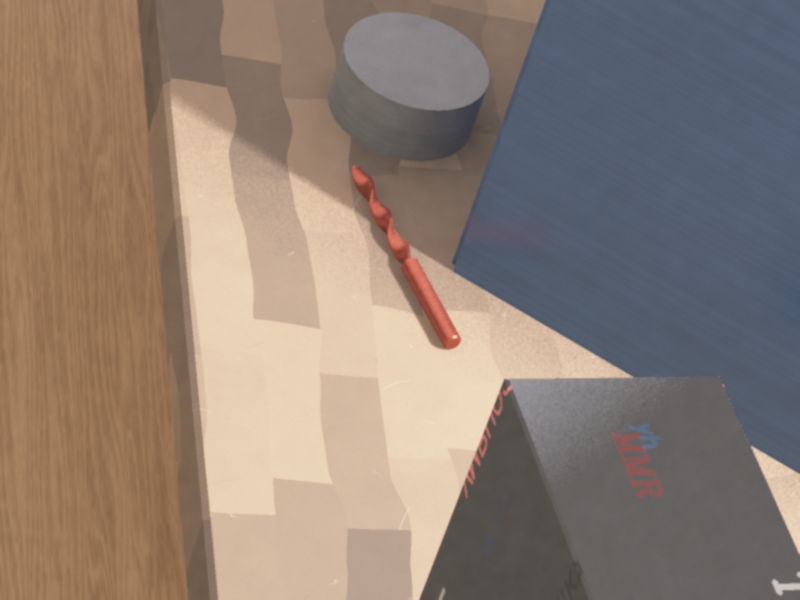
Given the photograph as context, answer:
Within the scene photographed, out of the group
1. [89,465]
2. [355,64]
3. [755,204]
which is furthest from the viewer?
[89,465]

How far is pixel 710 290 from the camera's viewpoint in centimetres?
106.5

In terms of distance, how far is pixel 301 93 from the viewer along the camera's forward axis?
1169 millimetres

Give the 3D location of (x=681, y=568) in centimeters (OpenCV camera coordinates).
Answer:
(6.7, 6.4, 75.5)

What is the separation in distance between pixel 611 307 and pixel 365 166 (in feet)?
0.375

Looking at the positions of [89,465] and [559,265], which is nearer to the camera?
[559,265]

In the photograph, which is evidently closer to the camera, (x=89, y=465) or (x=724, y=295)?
(x=724, y=295)

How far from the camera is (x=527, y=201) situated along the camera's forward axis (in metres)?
1.085

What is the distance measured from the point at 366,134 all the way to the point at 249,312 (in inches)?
4.21

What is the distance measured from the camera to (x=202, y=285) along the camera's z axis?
1.080m

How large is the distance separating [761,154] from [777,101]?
2.1 centimetres

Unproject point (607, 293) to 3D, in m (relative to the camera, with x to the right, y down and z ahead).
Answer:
(0.071, -0.002, 1.088)

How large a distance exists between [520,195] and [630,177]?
0.148ft

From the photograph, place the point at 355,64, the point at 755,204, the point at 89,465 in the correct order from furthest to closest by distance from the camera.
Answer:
the point at 89,465
the point at 355,64
the point at 755,204

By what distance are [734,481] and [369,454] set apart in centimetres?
27.6

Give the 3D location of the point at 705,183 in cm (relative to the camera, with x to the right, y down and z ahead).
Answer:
(10.0, -3.8, 104.4)

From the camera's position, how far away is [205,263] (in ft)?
3.571

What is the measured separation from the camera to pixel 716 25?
1.010 m

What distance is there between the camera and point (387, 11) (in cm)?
121.9

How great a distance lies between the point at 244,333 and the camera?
1.068m

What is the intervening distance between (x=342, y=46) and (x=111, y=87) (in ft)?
3.174

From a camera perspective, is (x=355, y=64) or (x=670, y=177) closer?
(x=670, y=177)

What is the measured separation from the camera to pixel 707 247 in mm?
1057
